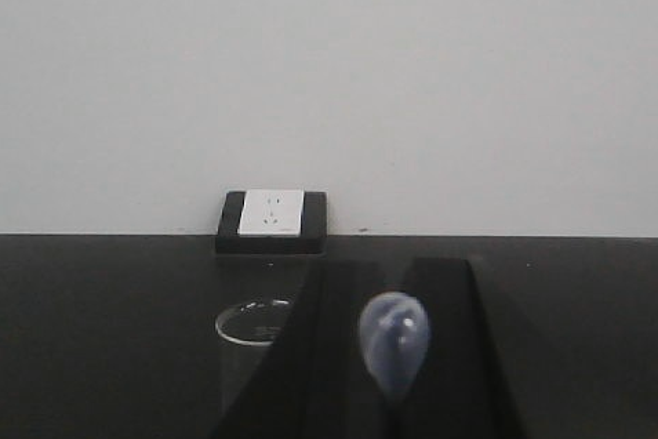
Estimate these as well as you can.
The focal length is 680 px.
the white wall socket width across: 84 mm
